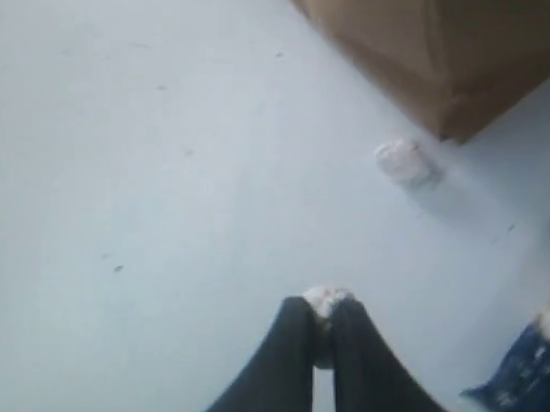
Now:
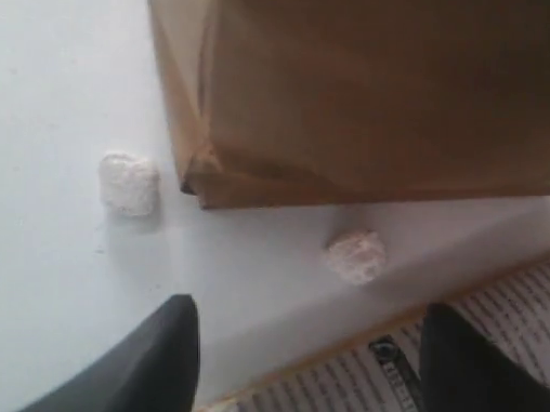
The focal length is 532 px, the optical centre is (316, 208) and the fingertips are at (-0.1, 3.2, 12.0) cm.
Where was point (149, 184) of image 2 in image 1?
[415, 153]
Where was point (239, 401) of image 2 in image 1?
out of view
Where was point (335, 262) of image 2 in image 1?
out of view
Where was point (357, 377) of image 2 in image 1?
out of view
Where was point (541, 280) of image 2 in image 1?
out of view
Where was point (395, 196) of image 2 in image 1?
out of view
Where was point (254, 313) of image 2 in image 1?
out of view
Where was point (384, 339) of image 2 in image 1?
out of view
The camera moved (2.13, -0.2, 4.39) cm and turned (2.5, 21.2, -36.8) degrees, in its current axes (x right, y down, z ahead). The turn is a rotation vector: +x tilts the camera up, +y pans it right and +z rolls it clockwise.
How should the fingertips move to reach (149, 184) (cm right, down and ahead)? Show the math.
Match in image 1: (415, 153)
Lens distortion: small
Corrected for the turn = (415, 153) rotated by (-2.5, -21.2, 36.8) degrees = (235, 184)
Disparity in x = 235 − 149 = 86 px
Pixels from centre = 235 − 316 = -81 px
Depth = (focal length × move right − pixels from centre × move ahead) / disparity = (532 × 2.13 − (-81) × 4.39) / 86 = (1133.16 − (-355.59)) / 86 = 1488.75 / 86 = 17.3 cm
Right of the camera = (x − centre x) × depth / focal length = (149 − 316) × 17.3 / 532 = -5.4 cm
Down from the camera = (y − centre y) × depth / focal length = (184 − 208) × 17.3 / 532 = -0.8 cm
Offset = (right, down, depth) − fingertips = (-5.4, -0.8, 17.3) − (-0.1, 3.2, 12.0) = (-5.3, -4.0, 5.3) cm
Between the fingers? no
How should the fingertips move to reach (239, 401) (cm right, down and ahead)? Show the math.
Match in image 1: out of view, so can't triangulate
Estimated depth ≈ 15.7 cm
Right of the camera = (x − centre x) × depth / focal length = (239 − 316) × 15.7 / 532 = -2.3 cm
Down from the camera = (y − centre y) × depth / focal length = (401 − 208) × 15.7 / 532 = 5.7 cm
Offset = (right, down, depth) − fingertips = (-2.3, 5.7, 15.7) − (-0.1, 3.2, 12.0) = (-2.2, 2.5, 3.7) cm
Between the fingers? no
